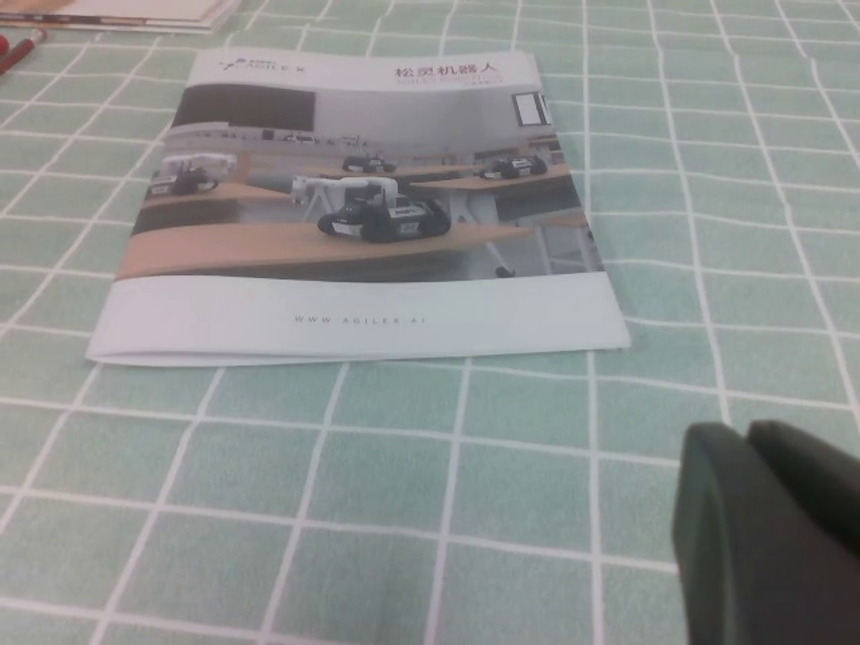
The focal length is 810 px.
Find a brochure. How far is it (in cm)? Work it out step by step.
Location: (344, 208)
Edge pixels: (143, 206), (581, 206)
Span in pixels = 581 - 143 = 438 px
Actual span ≈ 21.1 cm
Depth = focal length × actual span / span in pixels = 810 × 21.1 / 438 = 39.0 cm
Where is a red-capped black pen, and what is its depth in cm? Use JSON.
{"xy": [19, 53], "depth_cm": 54.9}
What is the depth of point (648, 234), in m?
0.381
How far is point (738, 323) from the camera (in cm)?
33.4
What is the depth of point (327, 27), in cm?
56.8
